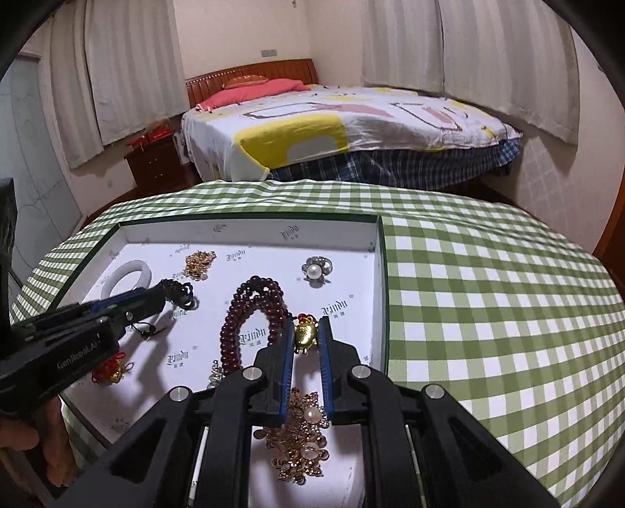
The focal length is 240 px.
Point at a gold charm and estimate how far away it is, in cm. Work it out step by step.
Position in the image: (307, 328)
Endpoints: (305, 314), (305, 353)
Span in the image = 353 - 314 = 39 px
Real span ≈ 2.2 cm
Depth = focal length × real span / span in the image = 240 × 2.2 / 39 = 13.5 cm
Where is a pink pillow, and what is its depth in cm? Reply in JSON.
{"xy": [235, 96], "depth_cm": 147.3}
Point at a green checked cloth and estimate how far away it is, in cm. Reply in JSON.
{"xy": [502, 313], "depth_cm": 14.0}
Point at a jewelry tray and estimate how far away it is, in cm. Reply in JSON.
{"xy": [272, 245], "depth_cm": 22.1}
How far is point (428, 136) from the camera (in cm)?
51.9
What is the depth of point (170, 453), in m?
0.041
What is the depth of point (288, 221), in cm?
20.3
